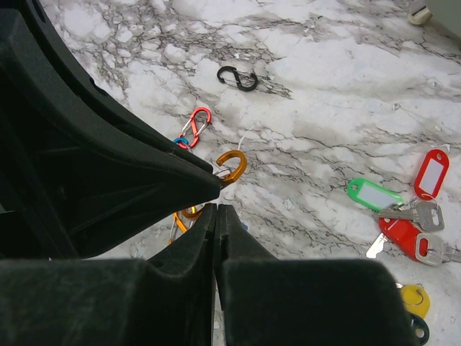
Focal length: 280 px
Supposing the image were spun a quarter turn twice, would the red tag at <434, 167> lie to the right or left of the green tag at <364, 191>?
left
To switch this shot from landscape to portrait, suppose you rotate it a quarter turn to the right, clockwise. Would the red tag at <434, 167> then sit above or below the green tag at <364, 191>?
below
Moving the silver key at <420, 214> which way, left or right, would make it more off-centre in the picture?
right
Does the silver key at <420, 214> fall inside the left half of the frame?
no
